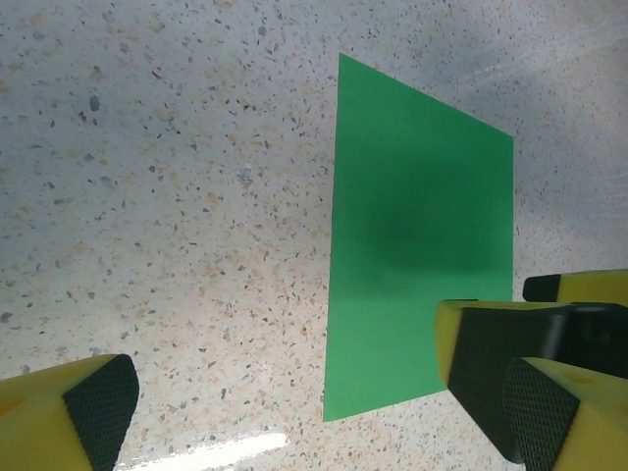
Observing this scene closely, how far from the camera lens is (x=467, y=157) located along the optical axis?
0.924ft

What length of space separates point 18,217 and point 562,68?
0.480m

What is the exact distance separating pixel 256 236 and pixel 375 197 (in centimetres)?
8.1

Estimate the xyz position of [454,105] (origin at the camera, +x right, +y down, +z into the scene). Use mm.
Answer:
(102, -93, 274)

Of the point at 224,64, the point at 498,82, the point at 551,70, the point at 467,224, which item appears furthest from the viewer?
the point at 551,70

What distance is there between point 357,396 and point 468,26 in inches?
10.90

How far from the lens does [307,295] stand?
190mm

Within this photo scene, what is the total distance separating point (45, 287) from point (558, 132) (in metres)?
0.442

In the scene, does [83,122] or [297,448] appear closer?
[83,122]

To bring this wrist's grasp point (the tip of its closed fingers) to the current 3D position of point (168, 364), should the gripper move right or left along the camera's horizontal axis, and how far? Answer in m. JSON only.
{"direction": "left", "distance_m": 0.059}

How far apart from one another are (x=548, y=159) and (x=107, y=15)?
0.378 m

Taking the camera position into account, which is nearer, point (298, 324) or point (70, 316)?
point (70, 316)

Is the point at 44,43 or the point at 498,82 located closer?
the point at 44,43

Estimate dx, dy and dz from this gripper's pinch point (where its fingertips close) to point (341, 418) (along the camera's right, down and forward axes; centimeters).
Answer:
(1.4, 6.3, 10.8)

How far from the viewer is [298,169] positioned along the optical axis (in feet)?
0.623

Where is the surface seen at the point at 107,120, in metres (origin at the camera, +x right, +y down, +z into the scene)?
(-0.076, -0.042, 0.140)

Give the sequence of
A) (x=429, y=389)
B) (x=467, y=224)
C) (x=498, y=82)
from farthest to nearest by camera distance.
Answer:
(x=498, y=82)
(x=467, y=224)
(x=429, y=389)

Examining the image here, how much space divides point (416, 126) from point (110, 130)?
0.180 m

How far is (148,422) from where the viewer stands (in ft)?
0.473

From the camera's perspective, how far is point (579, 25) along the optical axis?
42.7cm

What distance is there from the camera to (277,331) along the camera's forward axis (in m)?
0.179

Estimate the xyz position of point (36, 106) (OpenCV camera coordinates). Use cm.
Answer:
(-9.3, -4.3, 12.7)

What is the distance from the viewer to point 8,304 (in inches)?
4.75

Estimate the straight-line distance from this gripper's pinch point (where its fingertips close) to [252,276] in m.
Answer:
0.086

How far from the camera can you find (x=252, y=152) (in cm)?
17.5

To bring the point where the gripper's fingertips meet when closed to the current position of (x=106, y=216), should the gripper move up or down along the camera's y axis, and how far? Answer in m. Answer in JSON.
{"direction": "up", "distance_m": 0.041}

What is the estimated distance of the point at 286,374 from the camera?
0.595 feet
